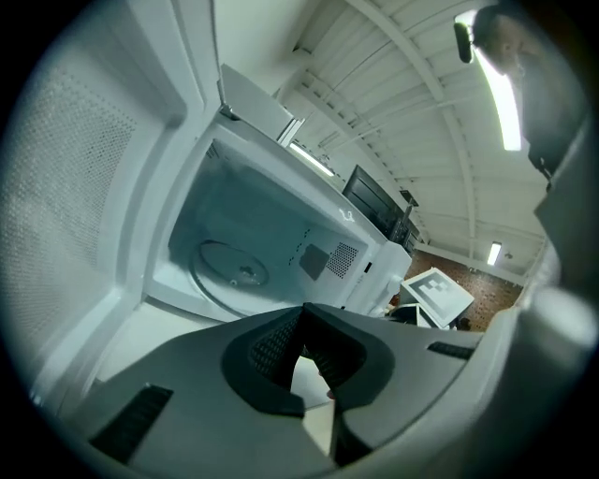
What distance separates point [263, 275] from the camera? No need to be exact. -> about 13 inches
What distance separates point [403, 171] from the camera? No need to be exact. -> about 87 inches
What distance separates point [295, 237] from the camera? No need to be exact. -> about 17 inches
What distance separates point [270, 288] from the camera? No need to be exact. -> about 11 inches
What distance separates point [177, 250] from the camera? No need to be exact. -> about 8 inches
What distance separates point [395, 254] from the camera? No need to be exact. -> about 9 inches
